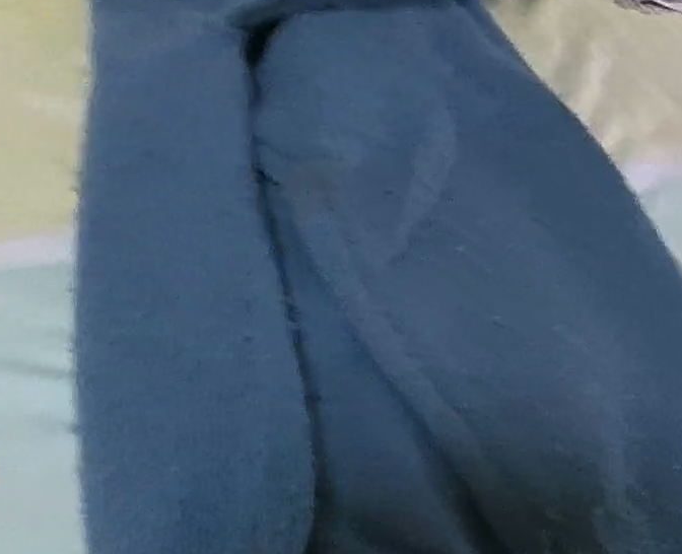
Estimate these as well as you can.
the spot at pixel (395, 313) camera distance = 233mm
distance from camera to the spot at pixel (66, 158) = 304mm
the spot at pixel (462, 165) z-depth = 280mm
direct distance the spot at pixel (395, 313)–the spot at pixel (410, 267) = 20mm
deeper of the spot at pixel (280, 376) and the spot at pixel (410, 267) = the spot at pixel (410, 267)
far object the spot at pixel (240, 251) vs the spot at pixel (142, 503) = the spot at pixel (240, 251)
